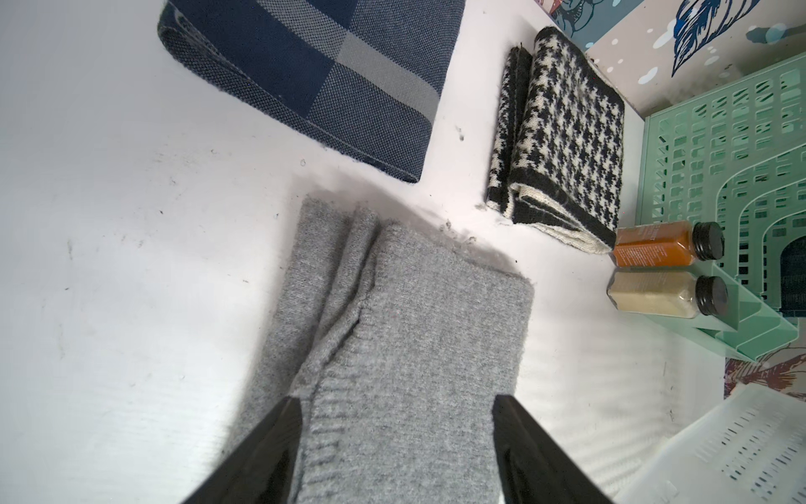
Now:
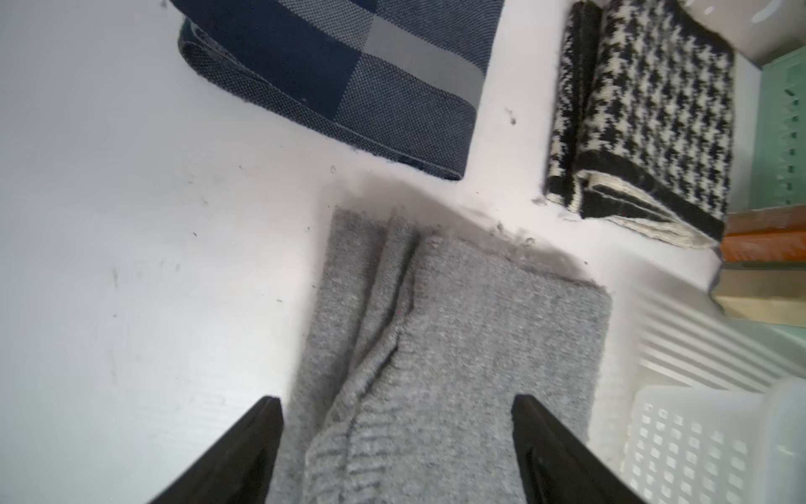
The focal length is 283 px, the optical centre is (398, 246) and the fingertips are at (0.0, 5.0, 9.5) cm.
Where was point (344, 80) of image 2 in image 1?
[317, 83]
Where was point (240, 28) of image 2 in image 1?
[223, 23]
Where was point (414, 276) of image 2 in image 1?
[376, 259]
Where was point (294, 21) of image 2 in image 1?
[274, 24]
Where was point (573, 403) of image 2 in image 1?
[502, 372]
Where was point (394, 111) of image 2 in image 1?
[361, 117]
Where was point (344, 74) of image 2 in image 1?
[318, 78]
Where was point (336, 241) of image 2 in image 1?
[305, 226]
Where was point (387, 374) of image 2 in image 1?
[349, 343]
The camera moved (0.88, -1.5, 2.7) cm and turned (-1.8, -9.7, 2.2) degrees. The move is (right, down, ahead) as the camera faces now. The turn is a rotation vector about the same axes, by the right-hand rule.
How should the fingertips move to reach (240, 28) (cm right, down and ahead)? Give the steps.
Same point in image 1: (223, 23)
Lens distortion: small
Without the rotation = (223, 23) rotated by (1.8, 9.7, -2.2) degrees = (273, 34)
Disparity in x = 273 − 240 = 33 px
Pixels from centre = 273 − 398 = -125 px
Depth = (focal length × move right − pixels from centre × move ahead) / disparity = (283 × 0.88 − (-125) × 2.7) / 33 = (249.04 − (-337.5)) / 33 = 586.54 / 33 = 17.8 cm
Right of the camera ≈ -10.0 cm
Down from the camera ≈ -12.9 cm
Offset = (right, down, depth) − fingertips = (-10.0, -12.9, 17.8) − (0.0, 5.0, 9.5) = (-10.0, -17.9, 8.3) cm
Between the fingers? no
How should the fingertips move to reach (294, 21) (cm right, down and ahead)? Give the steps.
Same point in image 1: (274, 24)
Lens distortion: small
Without the rotation = (274, 24) rotated by (1.8, 9.7, -2.2) degrees = (317, 27)
Disparity in x = 317 − 294 = 23 px
Pixels from centre = 317 − 398 = -81 px
Depth = (focal length × move right − pixels from centre × move ahead) / disparity = (283 × 0.88 − (-81) × 2.7) / 23 = (249.04 − (-218.7)) / 23 = 467.74 / 23 = 20.3 cm
Right of the camera ≈ -7.4 cm
Down from the camera ≈ -15.2 cm
Offset = (right, down, depth) − fingertips = (-7.4, -15.2, 20.3) − (0.0, 5.0, 9.5) = (-7.4, -20.2, 10.8) cm
Between the fingers? no
